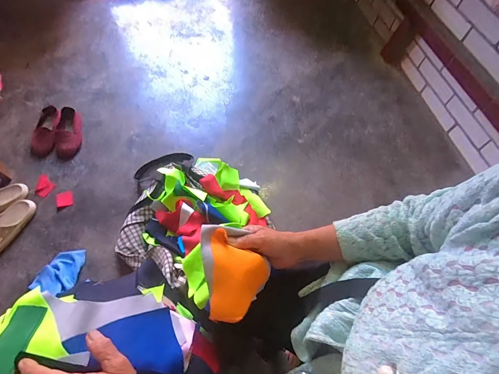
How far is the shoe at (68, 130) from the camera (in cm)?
110.3
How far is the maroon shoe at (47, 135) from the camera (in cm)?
110.1
